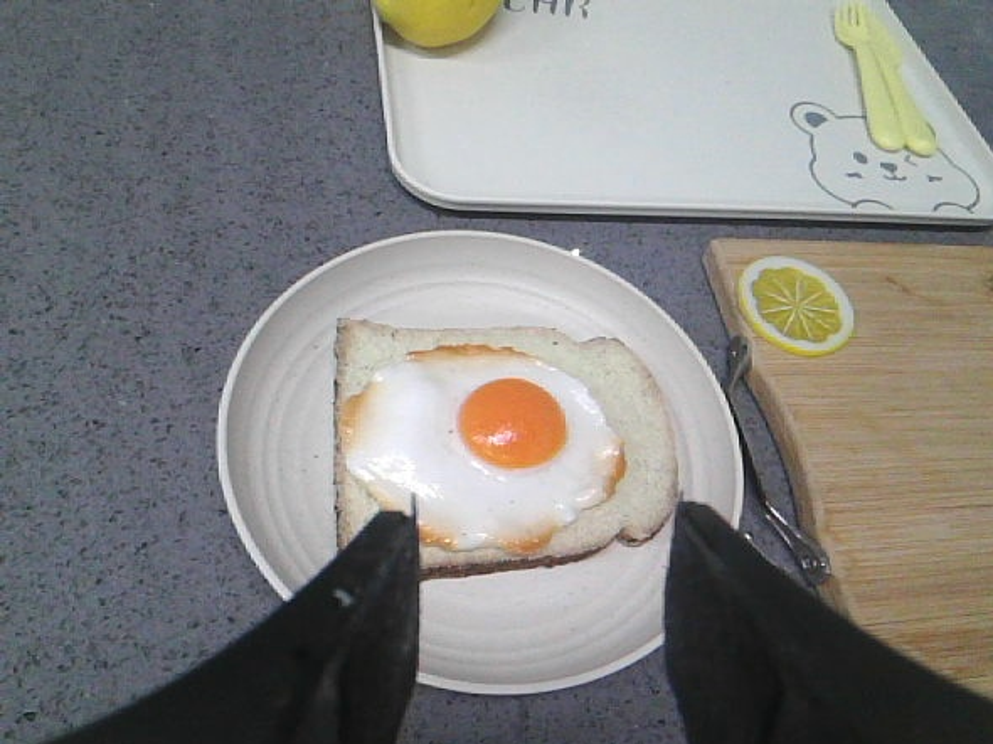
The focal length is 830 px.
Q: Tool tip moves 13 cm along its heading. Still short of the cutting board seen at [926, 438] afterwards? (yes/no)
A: Yes
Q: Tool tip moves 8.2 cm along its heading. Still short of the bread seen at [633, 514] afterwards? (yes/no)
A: Yes
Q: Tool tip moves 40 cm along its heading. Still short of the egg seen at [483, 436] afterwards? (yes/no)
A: No
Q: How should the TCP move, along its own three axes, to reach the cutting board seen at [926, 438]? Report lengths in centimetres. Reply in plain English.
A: The hand-frame displacement from the fingertips to the cutting board seen at [926, 438] is 17.6 cm right, 8.7 cm down and 23.8 cm forward.
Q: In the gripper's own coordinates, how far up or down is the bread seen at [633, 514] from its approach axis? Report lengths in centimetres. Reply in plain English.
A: The TCP, moving up or down in the gripper frame to center on the bread seen at [633, 514], needs to go 9.1 cm down.
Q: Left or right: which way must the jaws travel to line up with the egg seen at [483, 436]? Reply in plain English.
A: Relative to my fingers, the egg seen at [483, 436] is on my left.
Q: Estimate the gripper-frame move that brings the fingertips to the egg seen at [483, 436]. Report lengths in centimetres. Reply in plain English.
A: In the gripper frame, the offset from the fingertips to the egg seen at [483, 436] is 1.8 cm left, 6.0 cm down and 18.5 cm forward.
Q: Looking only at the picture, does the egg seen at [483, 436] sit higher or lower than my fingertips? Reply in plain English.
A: The egg seen at [483, 436] is higher in the picture.
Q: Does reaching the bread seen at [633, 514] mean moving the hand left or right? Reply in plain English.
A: In the photo, the bread seen at [633, 514] is found to the right of the gripper.
